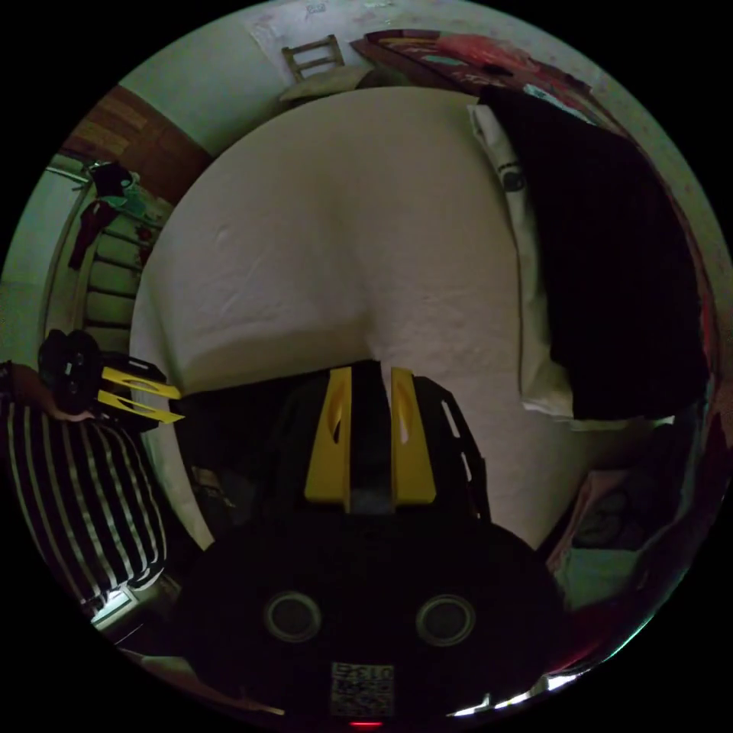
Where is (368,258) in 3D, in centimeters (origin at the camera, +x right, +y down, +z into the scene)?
(-0.1, -13.3, 22.5)

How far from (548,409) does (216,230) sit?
0.546m

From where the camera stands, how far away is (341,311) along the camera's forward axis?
232mm

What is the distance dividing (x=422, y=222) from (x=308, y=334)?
0.633 ft

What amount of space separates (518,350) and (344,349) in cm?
19.9

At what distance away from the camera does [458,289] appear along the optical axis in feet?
0.702

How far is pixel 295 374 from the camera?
0.240 meters

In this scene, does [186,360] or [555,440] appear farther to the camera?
[186,360]

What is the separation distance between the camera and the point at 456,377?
0.222 m

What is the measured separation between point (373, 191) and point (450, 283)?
6.36 inches

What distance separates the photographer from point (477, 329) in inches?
8.44

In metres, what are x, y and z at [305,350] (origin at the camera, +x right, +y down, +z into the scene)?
(-0.074, -0.027, 0.240)

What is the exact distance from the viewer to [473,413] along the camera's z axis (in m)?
0.223

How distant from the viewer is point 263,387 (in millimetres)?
243

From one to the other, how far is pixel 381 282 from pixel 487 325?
128 millimetres

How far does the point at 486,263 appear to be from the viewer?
0.207 meters

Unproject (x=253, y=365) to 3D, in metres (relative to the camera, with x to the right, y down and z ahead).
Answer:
(-0.149, -0.012, 0.251)

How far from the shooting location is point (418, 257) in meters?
0.218

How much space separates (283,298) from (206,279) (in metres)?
0.157
